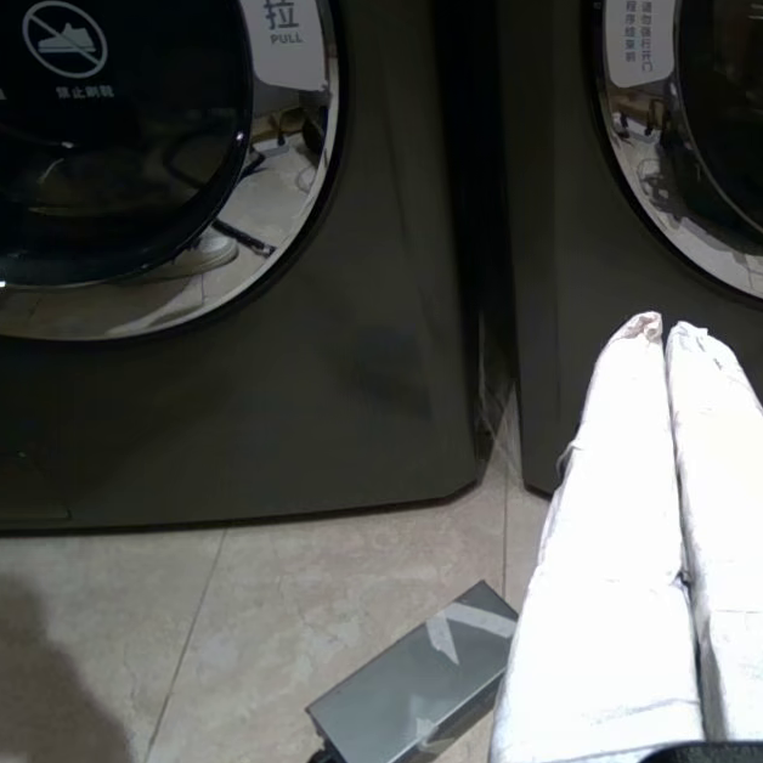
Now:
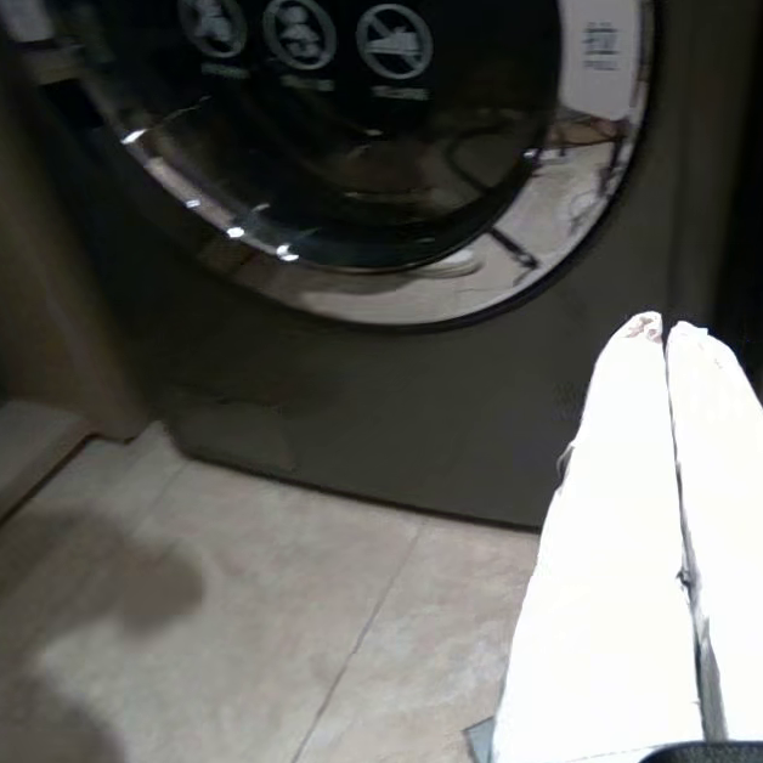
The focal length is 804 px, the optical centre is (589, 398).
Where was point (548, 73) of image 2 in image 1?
[238, 54]
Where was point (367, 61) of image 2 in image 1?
[41, 62]
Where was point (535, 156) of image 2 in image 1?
[244, 141]
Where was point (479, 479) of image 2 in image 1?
[269, 476]
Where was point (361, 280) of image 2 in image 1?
[96, 295]
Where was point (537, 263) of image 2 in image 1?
[273, 251]
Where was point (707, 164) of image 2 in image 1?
[412, 121]
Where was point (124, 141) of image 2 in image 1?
out of view
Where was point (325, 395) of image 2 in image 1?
[80, 427]
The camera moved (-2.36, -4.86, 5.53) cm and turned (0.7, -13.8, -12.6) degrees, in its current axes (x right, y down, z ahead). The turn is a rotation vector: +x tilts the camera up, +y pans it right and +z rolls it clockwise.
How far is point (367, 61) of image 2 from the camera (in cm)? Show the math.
Match in image 1: (41, 62)
Lens distortion: small
Without the rotation = (41, 62) rotated by (-0.7, 13.8, 12.6) degrees = (361, 30)
Shift in y = 30 - 61 = -31 px
Pixels from centre = 30 - 398 = -368 px
Depth = (focal length * move down - pixels from centre * move ahead) / shift = (804 * (-4.86) - (-368) * 5.53) / (-31) = (-3907.44 - (-2035.04)) / (-31) = -1872.4 / (-31) = 60.4 cm
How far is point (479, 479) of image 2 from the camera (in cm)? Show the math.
Match in image 1: (269, 476)
Lens distortion: small
Without the rotation = (269, 476) rotated by (-0.7, 13.8, 12.6) degrees = (466, 434)
Shift in y = 434 - 479 = -45 px
Pixels from centre = 434 - 398 = 36 px
Depth = (focal length * move down - pixels from centre * move ahead) / shift = (804 * (-4.86) - 36 * 5.53) / (-45) = (-3907.44 - 199.08) / (-45) = -4106.52 / (-45) = 91.3 cm
